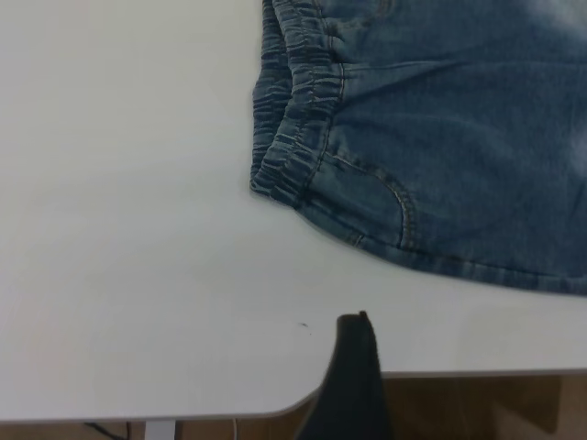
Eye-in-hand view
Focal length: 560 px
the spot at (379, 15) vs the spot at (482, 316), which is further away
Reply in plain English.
The spot at (379, 15) lies farther out.
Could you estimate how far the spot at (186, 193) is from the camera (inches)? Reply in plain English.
17.6 inches.
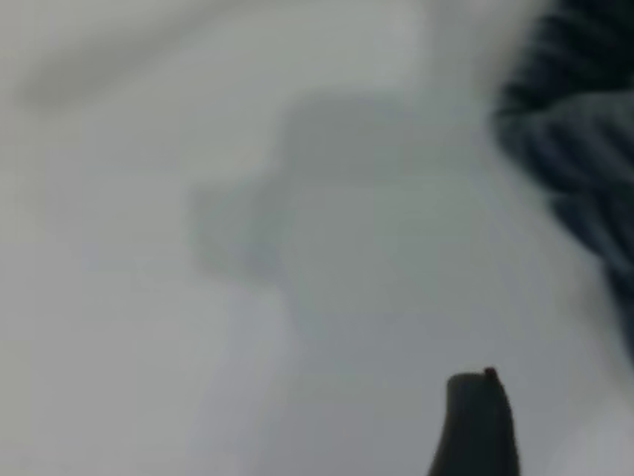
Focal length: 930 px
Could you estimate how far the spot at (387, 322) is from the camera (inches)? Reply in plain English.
6.8 inches.
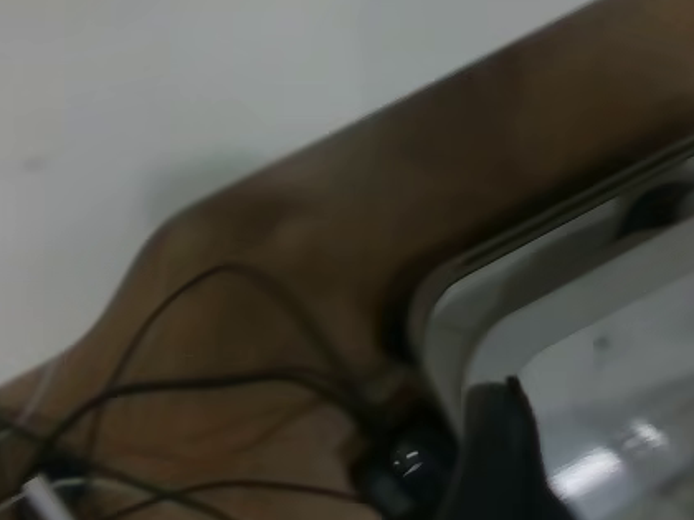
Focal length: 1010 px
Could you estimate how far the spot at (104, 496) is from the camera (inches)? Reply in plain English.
41.1 inches.
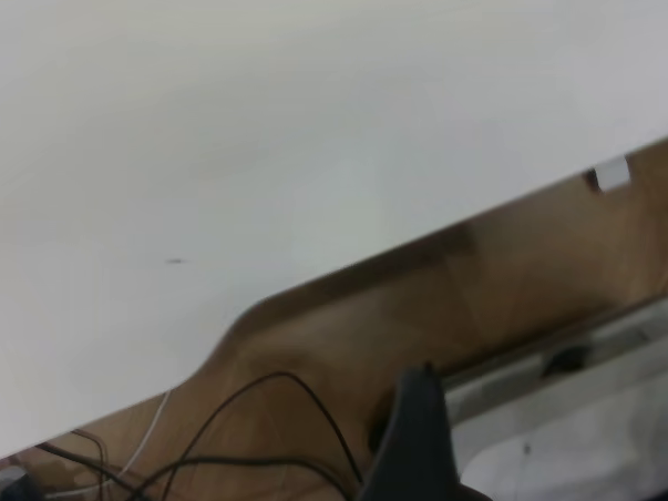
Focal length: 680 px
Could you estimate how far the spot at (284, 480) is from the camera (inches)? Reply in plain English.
40.0 inches.
